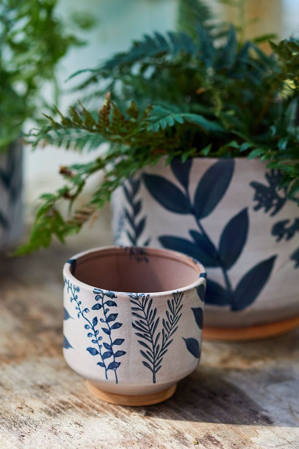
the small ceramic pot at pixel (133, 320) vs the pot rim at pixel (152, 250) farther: The pot rim.
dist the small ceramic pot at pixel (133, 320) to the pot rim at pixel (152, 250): 0.086 m.
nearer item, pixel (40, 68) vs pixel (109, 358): Pixel (109, 358).
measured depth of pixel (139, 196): 0.552 m.
